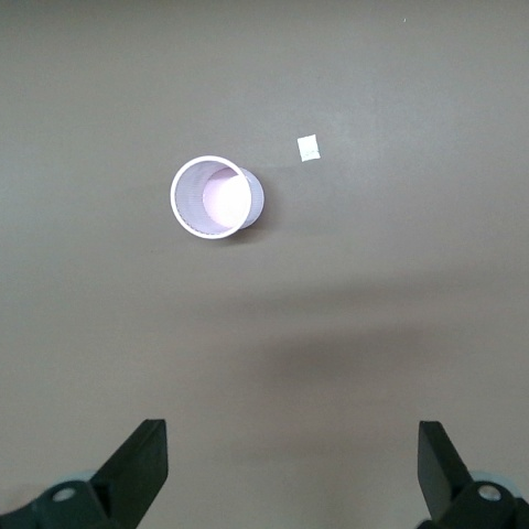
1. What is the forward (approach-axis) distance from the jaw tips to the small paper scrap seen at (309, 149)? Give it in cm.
That'd be 40.3 centimetres.
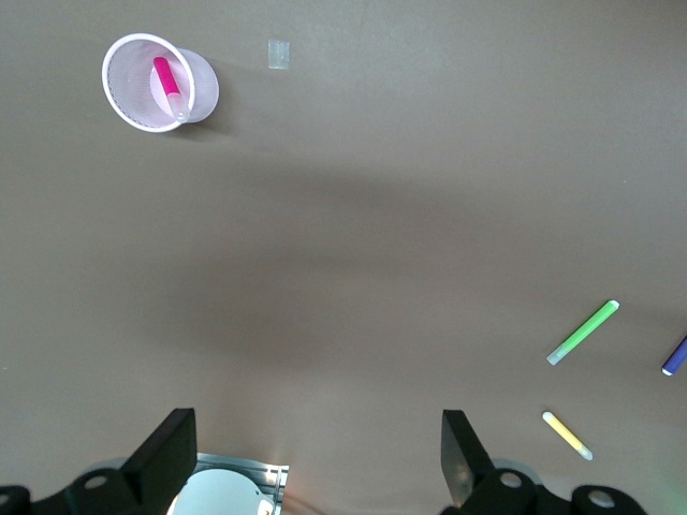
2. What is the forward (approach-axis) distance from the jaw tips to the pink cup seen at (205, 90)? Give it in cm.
That'd be 31.6 centimetres.
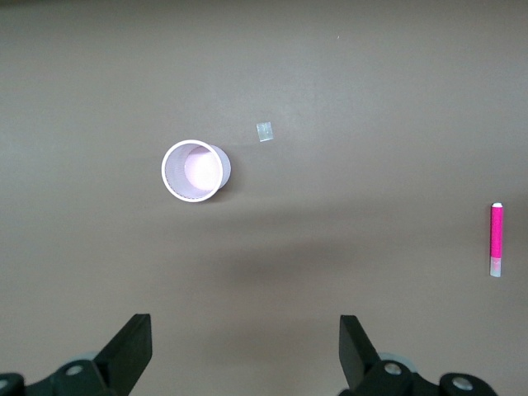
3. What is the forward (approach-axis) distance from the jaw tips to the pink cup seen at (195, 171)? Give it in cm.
That'd be 40.3 centimetres.
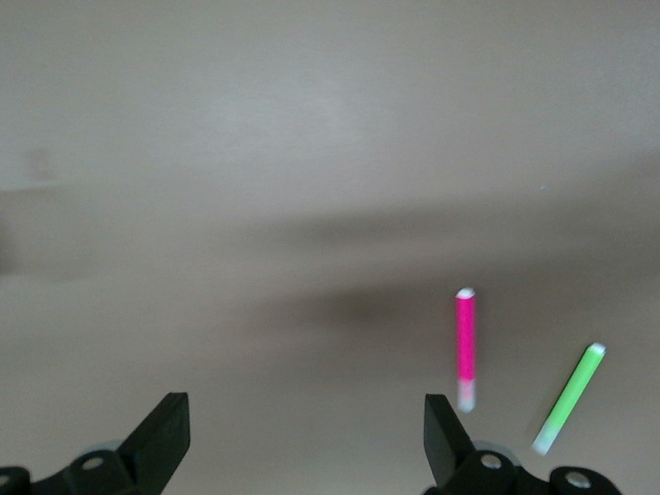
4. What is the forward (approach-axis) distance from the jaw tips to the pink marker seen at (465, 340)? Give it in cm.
That'd be 23.6 centimetres.
